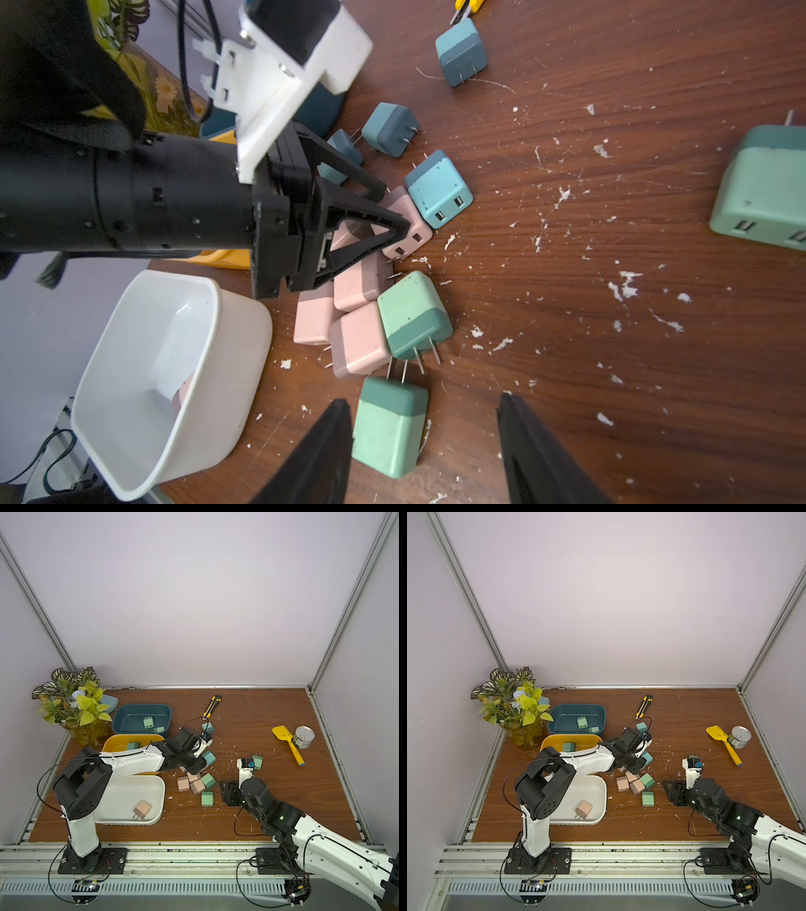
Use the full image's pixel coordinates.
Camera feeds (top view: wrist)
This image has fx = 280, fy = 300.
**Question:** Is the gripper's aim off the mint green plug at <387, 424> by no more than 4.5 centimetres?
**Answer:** no

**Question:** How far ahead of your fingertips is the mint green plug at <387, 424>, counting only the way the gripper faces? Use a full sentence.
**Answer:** The mint green plug at <387, 424> lies ahead of the gripper tips, along the gripper axis, by 5.1 centimetres.

